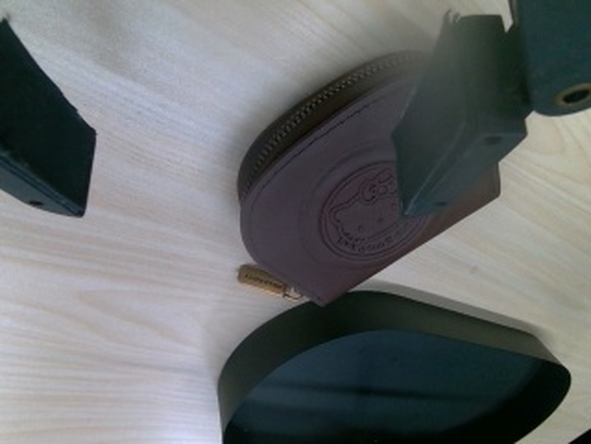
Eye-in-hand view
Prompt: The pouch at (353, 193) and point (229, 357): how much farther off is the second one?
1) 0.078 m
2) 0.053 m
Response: 1)

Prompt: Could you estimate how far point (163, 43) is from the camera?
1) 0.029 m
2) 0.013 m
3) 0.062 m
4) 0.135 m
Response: 4)

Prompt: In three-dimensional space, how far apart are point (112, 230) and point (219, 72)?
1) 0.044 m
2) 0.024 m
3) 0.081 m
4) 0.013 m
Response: 3)

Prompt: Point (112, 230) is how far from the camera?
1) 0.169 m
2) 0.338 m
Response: 1)

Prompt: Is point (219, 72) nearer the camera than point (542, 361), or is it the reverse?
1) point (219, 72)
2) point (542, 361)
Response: 1)

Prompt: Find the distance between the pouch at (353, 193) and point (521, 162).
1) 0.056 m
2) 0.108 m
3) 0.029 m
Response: 2)

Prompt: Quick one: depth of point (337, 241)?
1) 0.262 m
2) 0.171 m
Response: 2)

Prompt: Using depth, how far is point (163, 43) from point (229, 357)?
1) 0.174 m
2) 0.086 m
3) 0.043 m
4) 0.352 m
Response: 1)

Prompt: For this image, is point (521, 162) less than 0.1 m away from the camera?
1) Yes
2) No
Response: 2)

